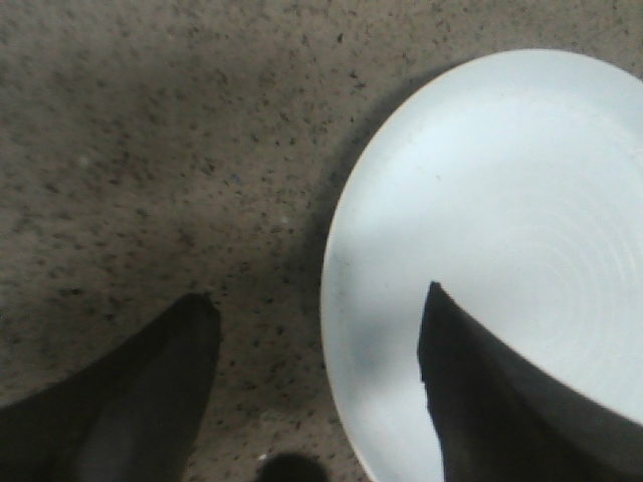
how far away is pixel (190, 119) from the camera in this shot -> 16.0 cm
how far away is pixel (149, 97) from the camera in this shot -> 15.7 cm
how far away is pixel (325, 65) from the camera in this shot -> 17.5 cm
how far away is pixel (396, 427) from the camera in this shot -> 16.0 cm
how far away is pixel (20, 79) from the camera in this shot -> 14.7 cm
